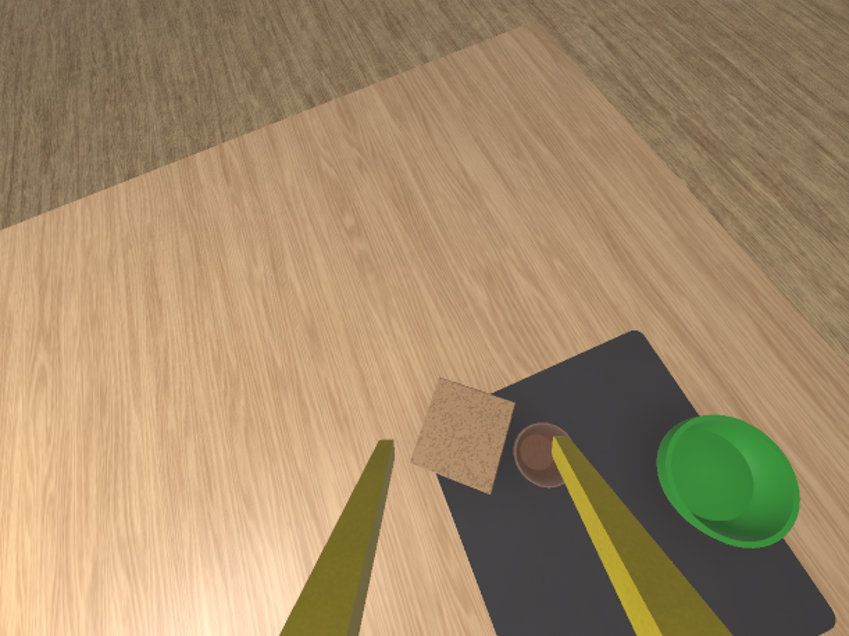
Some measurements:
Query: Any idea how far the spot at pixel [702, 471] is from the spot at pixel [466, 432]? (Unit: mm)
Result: 203 millimeters
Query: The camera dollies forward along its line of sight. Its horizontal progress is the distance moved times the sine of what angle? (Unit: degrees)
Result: 22 deg
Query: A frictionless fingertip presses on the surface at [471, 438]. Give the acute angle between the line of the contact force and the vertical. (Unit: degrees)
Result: 0 deg
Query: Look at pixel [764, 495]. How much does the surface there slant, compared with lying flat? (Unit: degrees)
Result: 65 deg
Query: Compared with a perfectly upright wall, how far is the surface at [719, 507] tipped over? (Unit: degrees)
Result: 90 deg
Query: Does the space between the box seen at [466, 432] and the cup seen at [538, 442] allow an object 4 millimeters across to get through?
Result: yes
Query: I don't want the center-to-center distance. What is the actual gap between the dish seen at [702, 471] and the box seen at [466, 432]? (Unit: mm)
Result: 122 millimeters
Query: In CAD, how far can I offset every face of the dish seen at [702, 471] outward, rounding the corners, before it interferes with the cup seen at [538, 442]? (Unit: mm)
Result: 70 millimeters
